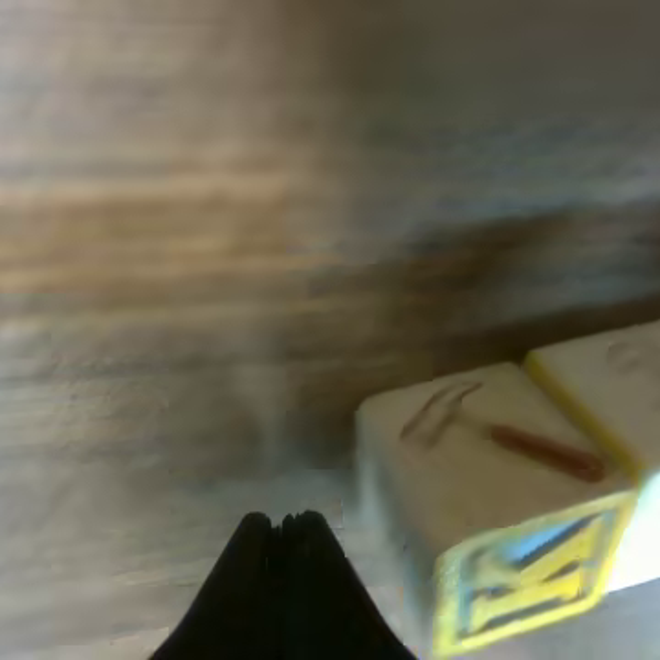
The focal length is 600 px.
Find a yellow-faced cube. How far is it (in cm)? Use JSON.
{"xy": [503, 494], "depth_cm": 8.4}
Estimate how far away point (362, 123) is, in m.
0.076
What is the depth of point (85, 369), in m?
0.085
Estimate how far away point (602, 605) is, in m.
0.169
